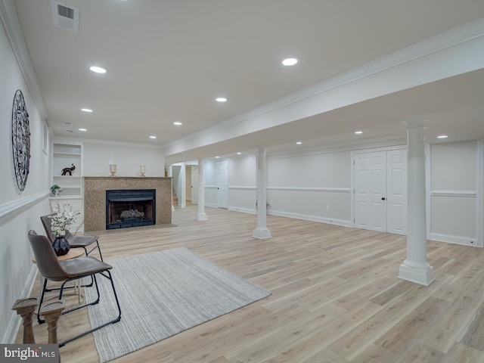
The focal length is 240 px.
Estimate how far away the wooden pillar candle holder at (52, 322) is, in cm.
144.5
